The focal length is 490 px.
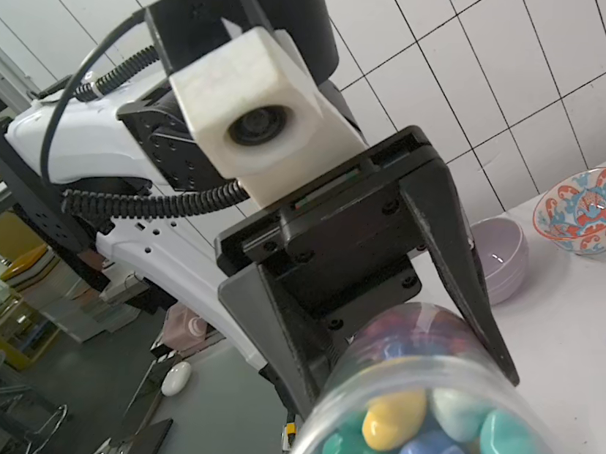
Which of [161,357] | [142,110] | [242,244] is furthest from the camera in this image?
[161,357]

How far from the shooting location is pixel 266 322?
0.196 metres

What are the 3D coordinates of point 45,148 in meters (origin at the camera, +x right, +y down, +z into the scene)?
(-0.184, -0.054, 0.431)

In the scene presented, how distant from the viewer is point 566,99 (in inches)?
25.19

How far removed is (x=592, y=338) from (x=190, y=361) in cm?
76.0

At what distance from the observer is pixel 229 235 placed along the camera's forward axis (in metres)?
0.224

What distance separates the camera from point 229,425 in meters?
0.760

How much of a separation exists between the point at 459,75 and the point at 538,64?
109 mm

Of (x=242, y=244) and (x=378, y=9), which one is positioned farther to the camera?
(x=378, y=9)

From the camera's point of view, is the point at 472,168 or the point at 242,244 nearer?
the point at 242,244

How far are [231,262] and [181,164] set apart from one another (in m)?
0.114

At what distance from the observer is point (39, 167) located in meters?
0.451

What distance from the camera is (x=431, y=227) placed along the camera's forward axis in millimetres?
184

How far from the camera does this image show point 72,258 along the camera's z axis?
526 mm

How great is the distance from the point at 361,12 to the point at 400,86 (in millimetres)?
102

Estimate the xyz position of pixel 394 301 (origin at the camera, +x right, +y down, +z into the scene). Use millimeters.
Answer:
(44, 33, 230)

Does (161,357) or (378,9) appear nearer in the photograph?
(378,9)

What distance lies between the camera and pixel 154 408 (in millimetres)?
948

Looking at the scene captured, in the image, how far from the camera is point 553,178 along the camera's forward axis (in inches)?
27.67

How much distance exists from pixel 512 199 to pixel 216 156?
0.677 m

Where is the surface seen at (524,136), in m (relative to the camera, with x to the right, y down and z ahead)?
(0.327, -0.127, 0.679)

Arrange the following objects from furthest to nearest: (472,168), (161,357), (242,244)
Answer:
(161,357), (472,168), (242,244)

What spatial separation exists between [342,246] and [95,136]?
0.821 ft
